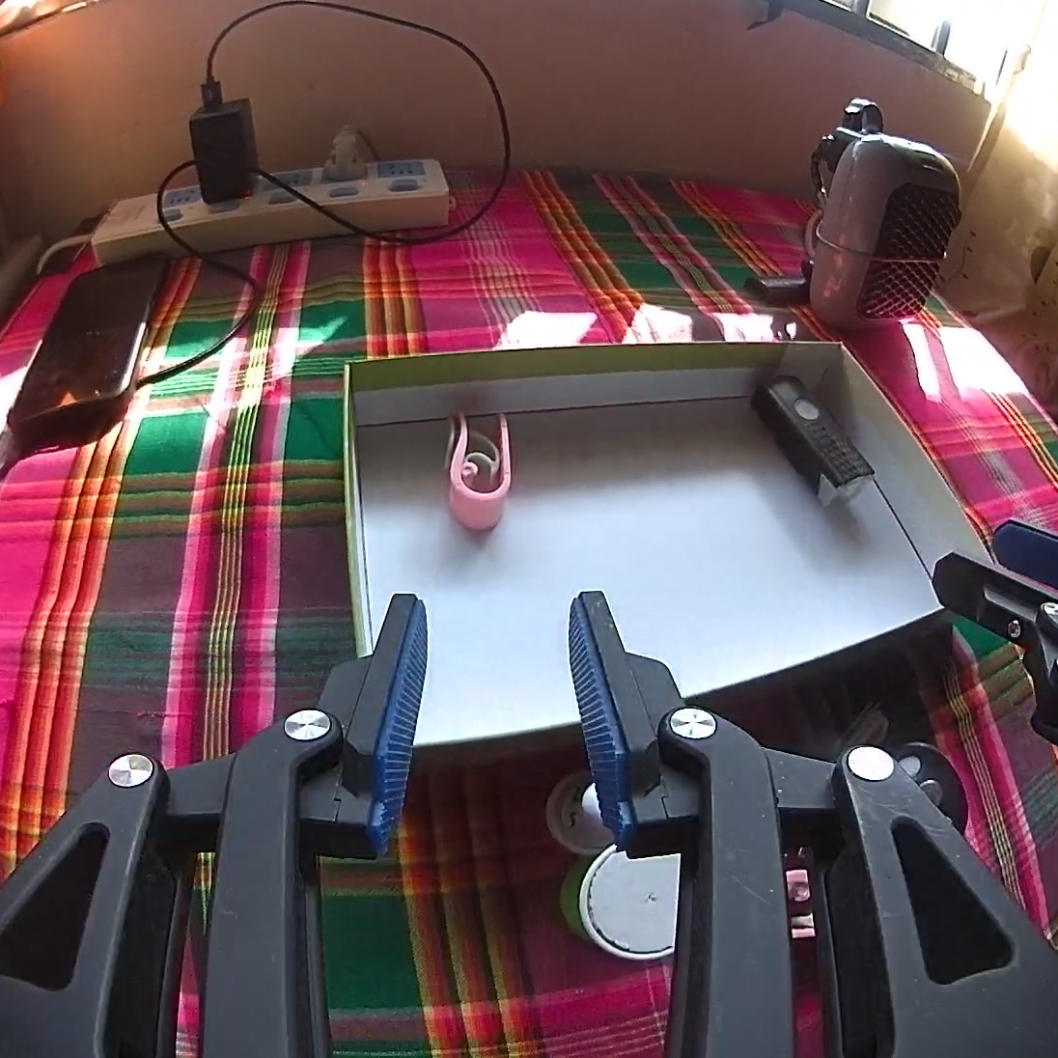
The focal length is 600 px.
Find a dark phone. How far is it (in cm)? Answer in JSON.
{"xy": [79, 380], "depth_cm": 24.3}
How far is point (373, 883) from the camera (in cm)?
13.4
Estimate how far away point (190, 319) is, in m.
0.301
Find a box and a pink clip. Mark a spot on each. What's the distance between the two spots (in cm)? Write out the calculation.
Box: pixel (653, 488), depth ~ 23.7 cm
Pink clip: pixel (476, 467), depth ~ 21.6 cm
Difference across the image ~ 7.2 cm
Depth difference = 23.7 - 21.6 = 2.1 cm
Straight-line distance = sqrt(difference across the image**2 + depth difference**2) = sqrt(7.2**2 + 2.1**2) = 7.5 cm
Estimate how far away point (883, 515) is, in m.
0.235
